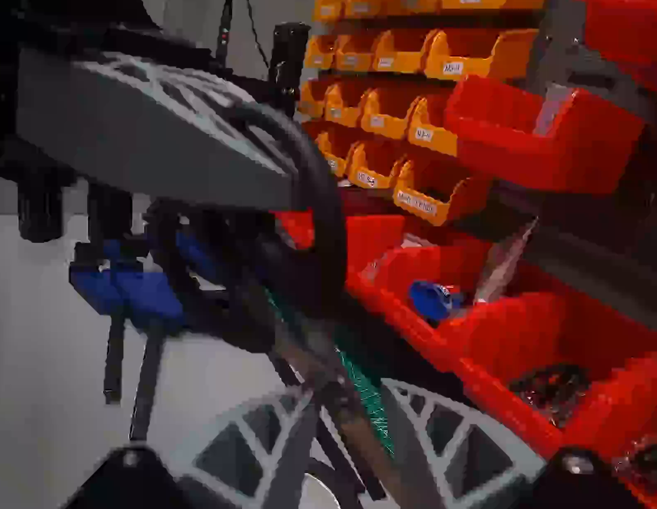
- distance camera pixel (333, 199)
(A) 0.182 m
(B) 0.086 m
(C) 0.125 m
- (B)
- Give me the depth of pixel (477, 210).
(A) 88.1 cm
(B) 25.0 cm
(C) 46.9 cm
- (C)
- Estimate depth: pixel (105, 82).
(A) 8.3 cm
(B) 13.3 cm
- (A)
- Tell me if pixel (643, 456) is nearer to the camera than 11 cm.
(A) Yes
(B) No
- (B)
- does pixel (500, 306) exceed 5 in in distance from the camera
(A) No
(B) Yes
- (B)
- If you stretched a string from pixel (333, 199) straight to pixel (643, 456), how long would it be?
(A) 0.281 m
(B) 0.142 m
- (A)
